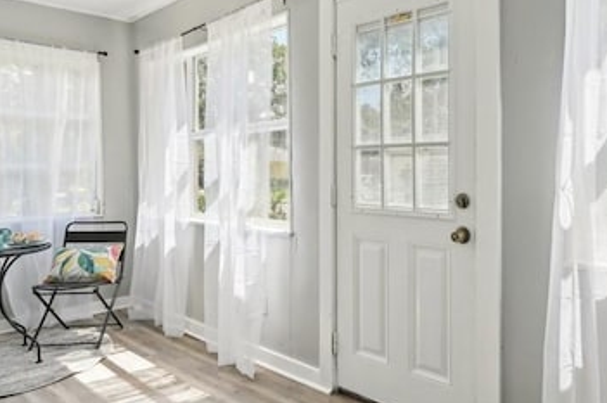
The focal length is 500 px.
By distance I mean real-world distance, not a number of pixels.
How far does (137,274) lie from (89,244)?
0.46m

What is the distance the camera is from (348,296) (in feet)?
8.87

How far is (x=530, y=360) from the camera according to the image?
1.91 meters

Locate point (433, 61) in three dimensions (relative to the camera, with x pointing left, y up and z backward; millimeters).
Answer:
(-598, 641, -2184)

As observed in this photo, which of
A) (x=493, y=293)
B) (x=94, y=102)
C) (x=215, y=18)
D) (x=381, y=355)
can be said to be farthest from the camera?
(x=94, y=102)

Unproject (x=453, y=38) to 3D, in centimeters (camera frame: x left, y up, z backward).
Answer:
(-66, 71, -208)

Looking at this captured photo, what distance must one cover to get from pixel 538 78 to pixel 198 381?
2505mm

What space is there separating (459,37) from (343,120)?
800 mm

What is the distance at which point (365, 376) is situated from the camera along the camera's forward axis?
104 inches

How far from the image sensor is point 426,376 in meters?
2.33

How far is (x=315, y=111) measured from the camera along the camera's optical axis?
9.30 feet

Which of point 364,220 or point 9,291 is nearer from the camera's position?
point 364,220

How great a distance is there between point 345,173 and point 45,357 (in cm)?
243

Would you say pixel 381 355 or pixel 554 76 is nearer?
pixel 554 76

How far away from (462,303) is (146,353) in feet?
7.77

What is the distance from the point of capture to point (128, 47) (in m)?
4.77

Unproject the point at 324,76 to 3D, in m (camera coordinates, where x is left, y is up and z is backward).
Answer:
(-0.13, 0.68, -2.71)

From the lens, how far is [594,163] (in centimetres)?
155

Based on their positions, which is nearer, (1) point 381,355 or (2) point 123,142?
(1) point 381,355

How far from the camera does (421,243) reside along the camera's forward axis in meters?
2.31

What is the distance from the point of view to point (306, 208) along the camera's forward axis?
2.93m

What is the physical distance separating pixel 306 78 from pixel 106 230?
232 centimetres

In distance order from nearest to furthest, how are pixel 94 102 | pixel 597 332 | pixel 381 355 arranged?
1. pixel 597 332
2. pixel 381 355
3. pixel 94 102
